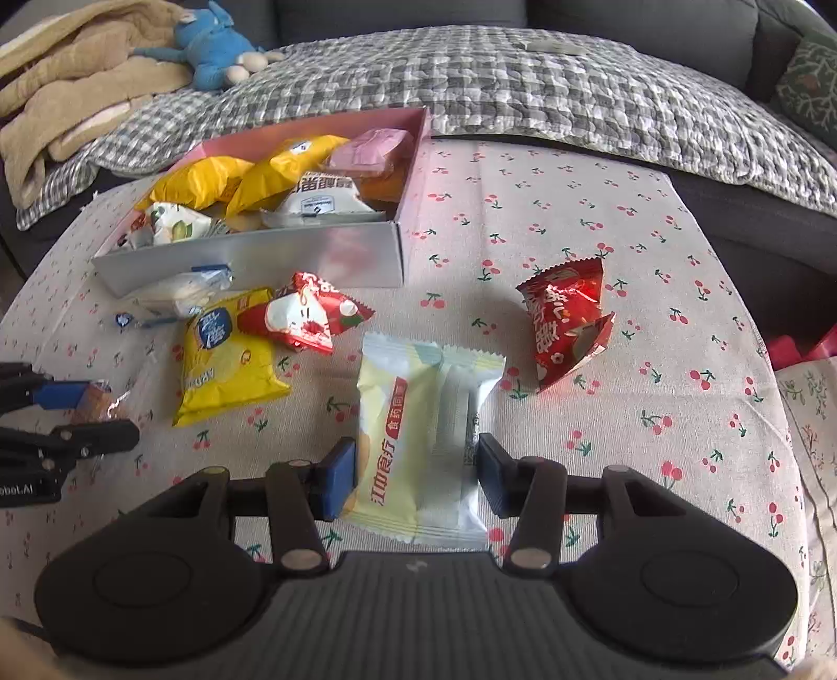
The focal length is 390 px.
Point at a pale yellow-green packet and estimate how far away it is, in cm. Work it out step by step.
Location: (419, 434)
Edges: (411, 543), (437, 343)
Apparent size = √((437 − 411)² + (543 − 343)²) = 202 px
True size ≈ 7.4 cm
Distance = focal length × true size ÷ apparent size = 390 × 7.4 ÷ 202 = 14.3 cm
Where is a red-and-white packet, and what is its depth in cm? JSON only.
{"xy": [306, 314], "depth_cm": 18.1}
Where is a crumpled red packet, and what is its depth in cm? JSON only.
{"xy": [568, 322], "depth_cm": 17.1}
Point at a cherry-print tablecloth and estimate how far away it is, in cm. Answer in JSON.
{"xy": [576, 220], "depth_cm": 26.0}
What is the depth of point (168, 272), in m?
0.23
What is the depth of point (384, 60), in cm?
37.1
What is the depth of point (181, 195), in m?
0.26
